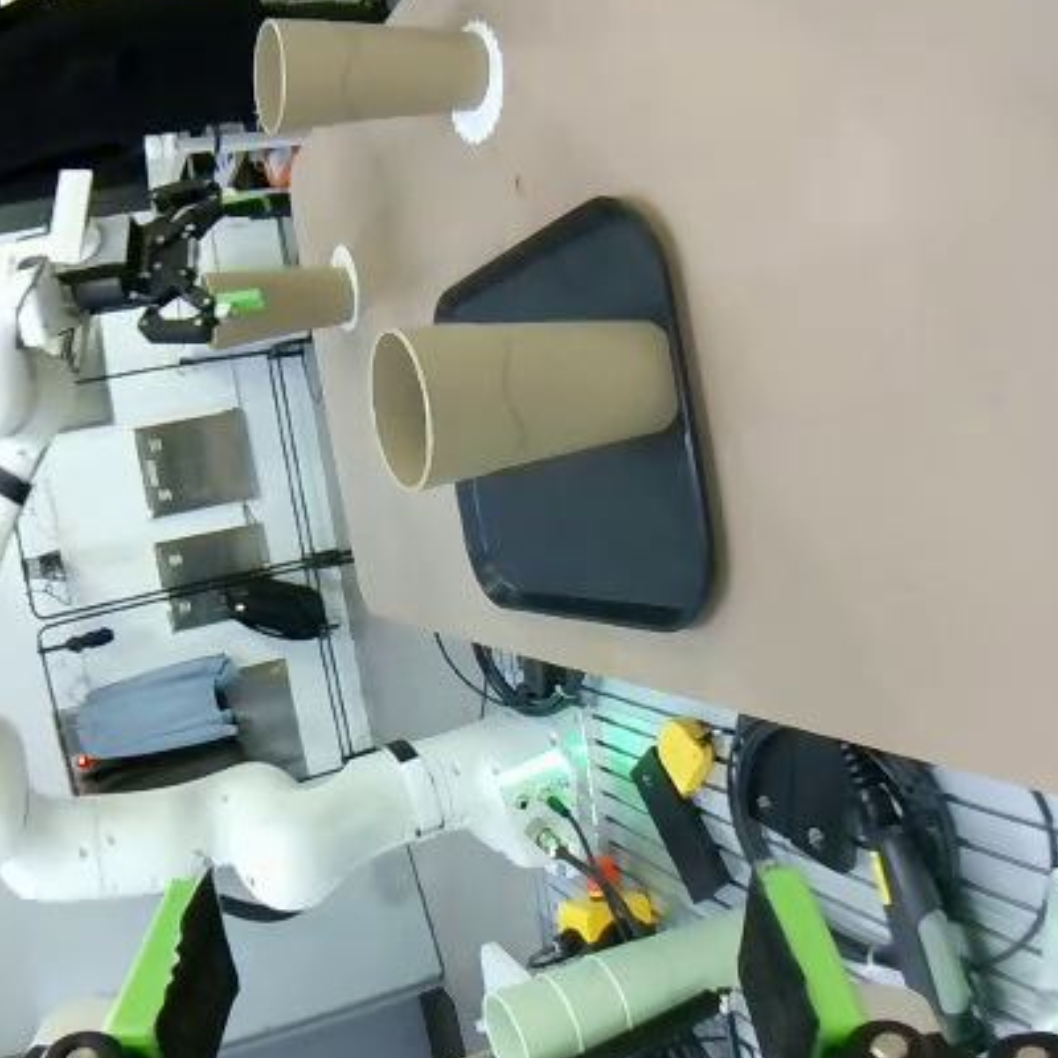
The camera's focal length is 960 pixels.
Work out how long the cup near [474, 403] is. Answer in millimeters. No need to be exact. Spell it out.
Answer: One hundred sixty-nine millimetres
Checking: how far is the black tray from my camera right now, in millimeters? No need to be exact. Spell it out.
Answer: Six hundred forty-four millimetres
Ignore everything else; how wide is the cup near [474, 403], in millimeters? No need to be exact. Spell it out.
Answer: Seventy-two millimetres
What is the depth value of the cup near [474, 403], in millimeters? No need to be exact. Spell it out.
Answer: Four hundred fifty-seven millimetres
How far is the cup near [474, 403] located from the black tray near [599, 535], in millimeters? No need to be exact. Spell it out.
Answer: Two hundred eleven millimetres
